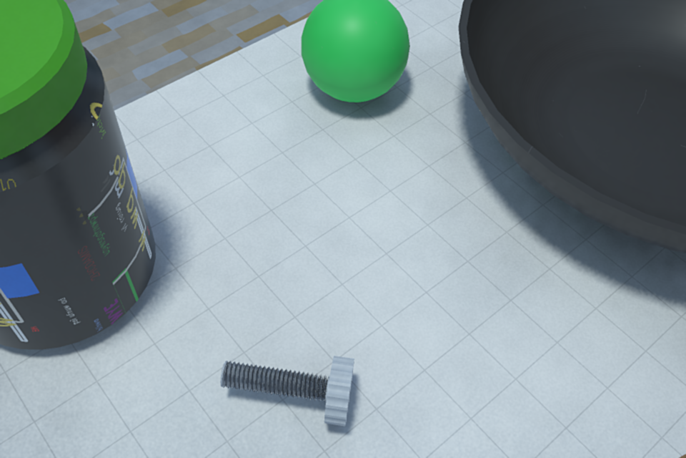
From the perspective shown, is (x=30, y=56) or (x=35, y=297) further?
(x=35, y=297)

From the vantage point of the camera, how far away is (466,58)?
24.0cm

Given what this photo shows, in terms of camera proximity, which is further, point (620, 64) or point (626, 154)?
point (620, 64)

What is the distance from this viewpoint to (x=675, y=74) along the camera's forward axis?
0.973 ft

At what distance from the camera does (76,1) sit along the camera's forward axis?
5.442 ft

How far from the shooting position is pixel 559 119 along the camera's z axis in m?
0.278

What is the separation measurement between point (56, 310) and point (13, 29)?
3.06 inches

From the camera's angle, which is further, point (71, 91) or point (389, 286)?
point (389, 286)

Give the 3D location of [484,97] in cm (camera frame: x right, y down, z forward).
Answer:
(4.6, -4.3, 22.8)

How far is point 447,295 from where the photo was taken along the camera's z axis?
23.3 cm

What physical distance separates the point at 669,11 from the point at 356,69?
0.150 m

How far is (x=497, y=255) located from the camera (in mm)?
243

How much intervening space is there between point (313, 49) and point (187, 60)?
4.480ft

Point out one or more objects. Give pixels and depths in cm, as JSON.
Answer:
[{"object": "bolt", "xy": [297, 384], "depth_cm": 19.9}]

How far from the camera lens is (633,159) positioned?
0.874ft

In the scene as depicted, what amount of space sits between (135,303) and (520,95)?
16.7 cm

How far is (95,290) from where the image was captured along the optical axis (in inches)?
7.82

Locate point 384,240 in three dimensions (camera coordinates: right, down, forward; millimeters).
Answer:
(15, 4, 245)
